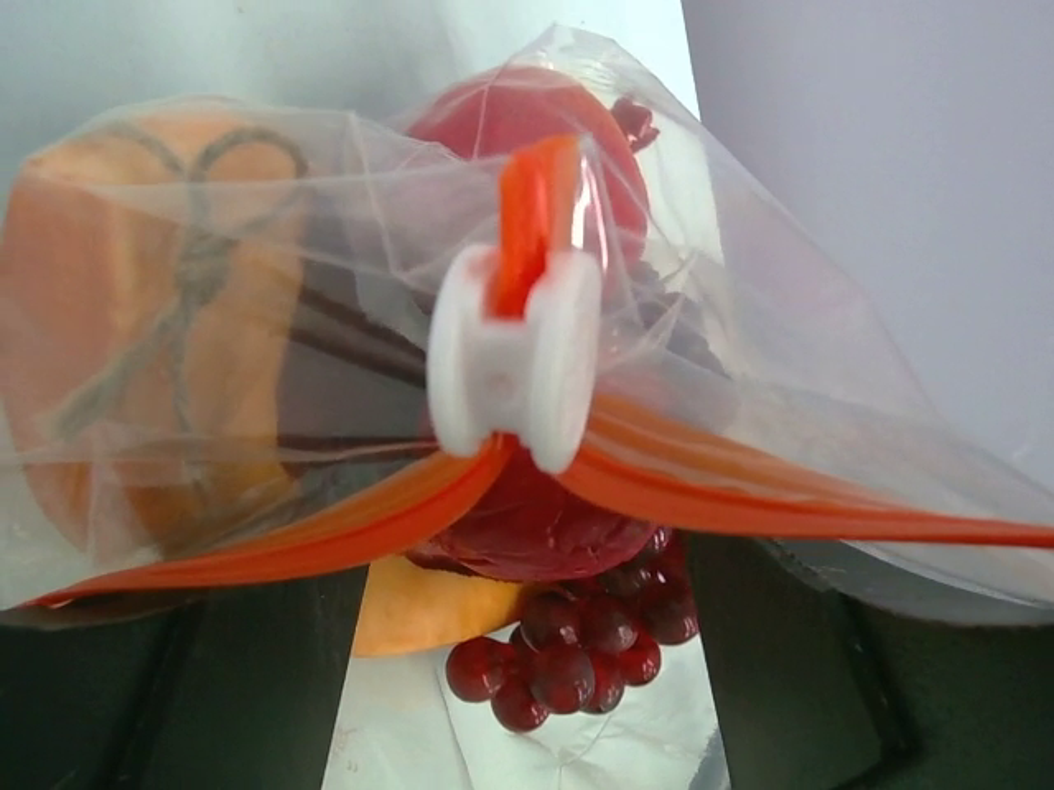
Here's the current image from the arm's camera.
Query: Which statement about distance from the camera is true: the red round fruit at (481, 662) is nearer or the white slider is nearer?
A: the white slider is nearer B: the red round fruit is nearer
Result: A
Query: If each object's y is its pixel distance from the top edge of the image, which is farther from zero, the white slider or the red round fruit at (481, 662)?
A: the red round fruit B: the white slider
Result: A
